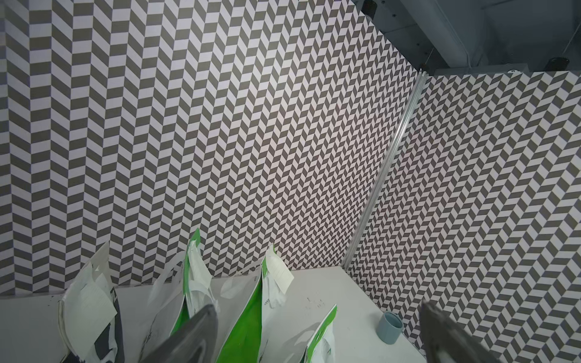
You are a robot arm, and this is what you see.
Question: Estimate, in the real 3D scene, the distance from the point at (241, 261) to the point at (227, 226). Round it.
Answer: The straight-line distance between the point at (241, 261) and the point at (227, 226) is 16 cm.

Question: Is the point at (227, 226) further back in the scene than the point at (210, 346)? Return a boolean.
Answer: True

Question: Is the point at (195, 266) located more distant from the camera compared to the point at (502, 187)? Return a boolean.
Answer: False

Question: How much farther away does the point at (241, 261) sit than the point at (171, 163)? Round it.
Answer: Taking the point at (171, 163) as the reference, the point at (241, 261) is farther away by 22 cm.

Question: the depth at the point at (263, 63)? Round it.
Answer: From the viewpoint of this photo, the point at (263, 63) is 57 cm away.

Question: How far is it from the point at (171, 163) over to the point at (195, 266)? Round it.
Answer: In the real scene, the point at (171, 163) and the point at (195, 266) are separated by 29 cm, point to point.

